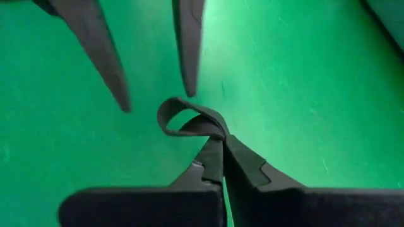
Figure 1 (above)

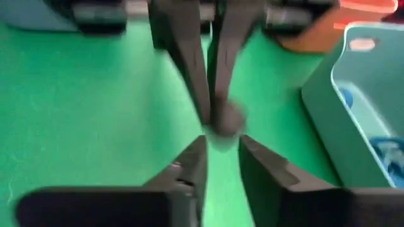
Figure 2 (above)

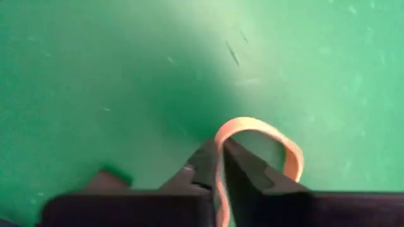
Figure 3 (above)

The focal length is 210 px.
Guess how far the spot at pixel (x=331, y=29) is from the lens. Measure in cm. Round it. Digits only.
11
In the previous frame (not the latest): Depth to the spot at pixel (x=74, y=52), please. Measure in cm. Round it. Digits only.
30
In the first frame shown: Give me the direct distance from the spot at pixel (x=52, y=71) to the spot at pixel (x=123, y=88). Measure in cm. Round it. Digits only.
17
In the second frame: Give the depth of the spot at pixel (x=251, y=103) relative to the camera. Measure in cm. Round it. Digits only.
33
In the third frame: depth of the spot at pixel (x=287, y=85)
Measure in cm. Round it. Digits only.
12
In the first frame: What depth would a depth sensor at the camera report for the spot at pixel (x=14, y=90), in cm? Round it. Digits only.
21
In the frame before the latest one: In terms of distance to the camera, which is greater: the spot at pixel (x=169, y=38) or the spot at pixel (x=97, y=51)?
spot at pixel (x=97, y=51)
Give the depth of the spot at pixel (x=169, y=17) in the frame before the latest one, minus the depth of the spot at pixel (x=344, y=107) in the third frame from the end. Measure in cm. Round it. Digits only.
-7
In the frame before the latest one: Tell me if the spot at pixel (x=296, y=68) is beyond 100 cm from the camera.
no
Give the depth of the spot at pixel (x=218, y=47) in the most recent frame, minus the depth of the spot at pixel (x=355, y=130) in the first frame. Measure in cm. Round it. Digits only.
-8
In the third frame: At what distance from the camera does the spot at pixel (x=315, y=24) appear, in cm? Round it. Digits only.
11
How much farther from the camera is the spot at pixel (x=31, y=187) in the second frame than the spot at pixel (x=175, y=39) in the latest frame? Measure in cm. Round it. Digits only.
10
